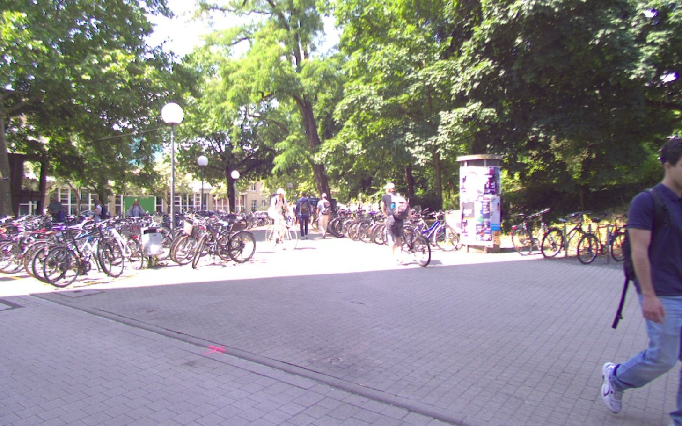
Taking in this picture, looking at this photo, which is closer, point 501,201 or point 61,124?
point 501,201

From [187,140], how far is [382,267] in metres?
33.6

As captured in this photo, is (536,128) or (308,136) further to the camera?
(308,136)

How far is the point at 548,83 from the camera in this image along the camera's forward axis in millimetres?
16354

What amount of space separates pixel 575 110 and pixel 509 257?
7.74m

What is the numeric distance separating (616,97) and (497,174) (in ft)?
19.1

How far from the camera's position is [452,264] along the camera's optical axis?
32.8 feet

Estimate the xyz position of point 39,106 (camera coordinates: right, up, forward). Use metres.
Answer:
(-14.17, 4.83, 20.44)

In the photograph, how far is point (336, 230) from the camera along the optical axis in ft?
67.8

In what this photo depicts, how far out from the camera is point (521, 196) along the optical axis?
65.4 ft

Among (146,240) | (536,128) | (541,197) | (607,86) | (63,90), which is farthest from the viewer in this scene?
(63,90)

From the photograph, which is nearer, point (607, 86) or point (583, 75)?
point (583, 75)

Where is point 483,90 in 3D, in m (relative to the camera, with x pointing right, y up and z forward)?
(4.34, 3.70, 14.82)

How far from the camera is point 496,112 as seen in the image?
14.5m

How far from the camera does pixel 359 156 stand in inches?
797

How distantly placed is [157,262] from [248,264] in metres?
2.09

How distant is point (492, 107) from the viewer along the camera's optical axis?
1438cm

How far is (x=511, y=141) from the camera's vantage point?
1499 cm

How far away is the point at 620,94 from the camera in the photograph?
13.7m

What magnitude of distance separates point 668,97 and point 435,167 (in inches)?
338

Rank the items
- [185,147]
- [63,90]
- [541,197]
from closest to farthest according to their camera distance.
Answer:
[541,197] < [63,90] < [185,147]

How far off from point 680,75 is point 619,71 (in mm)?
2327

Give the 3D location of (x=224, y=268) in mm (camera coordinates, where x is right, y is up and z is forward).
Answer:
(-2425, -1126, 9524)
